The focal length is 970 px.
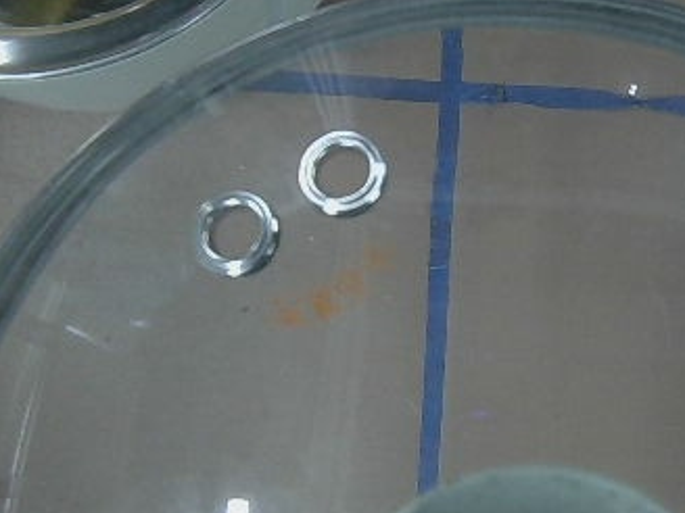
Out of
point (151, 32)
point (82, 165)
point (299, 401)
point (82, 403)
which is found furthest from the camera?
point (299, 401)

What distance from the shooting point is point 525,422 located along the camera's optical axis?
0.470 metres

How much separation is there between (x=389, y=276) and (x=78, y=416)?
0.496ft

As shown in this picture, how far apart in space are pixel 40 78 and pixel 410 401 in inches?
8.93

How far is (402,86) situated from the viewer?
1.499 ft

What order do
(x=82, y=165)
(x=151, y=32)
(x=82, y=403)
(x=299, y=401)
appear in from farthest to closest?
1. (x=299, y=401)
2. (x=82, y=403)
3. (x=151, y=32)
4. (x=82, y=165)

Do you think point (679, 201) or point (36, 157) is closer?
point (679, 201)

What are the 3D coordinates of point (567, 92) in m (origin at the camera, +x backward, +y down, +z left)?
(-0.447, -0.077, -0.105)

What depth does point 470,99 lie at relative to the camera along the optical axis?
1.490ft

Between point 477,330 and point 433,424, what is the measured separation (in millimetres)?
52

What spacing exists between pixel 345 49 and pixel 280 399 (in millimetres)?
276

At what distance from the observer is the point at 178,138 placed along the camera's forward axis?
216 mm

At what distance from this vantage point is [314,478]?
0.464 meters

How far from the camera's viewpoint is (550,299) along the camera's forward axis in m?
0.463

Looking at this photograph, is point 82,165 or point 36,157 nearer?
point 82,165

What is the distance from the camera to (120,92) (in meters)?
0.399

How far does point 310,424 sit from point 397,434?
1.70 inches

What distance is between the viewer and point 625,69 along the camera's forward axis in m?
0.442

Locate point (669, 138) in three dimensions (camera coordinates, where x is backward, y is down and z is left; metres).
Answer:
(-0.438, -0.056, -0.152)

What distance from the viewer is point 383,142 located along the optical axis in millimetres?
457

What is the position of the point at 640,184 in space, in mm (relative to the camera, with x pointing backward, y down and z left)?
(-446, -35, -141)

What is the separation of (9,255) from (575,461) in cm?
33.5

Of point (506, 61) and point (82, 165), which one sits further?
point (506, 61)
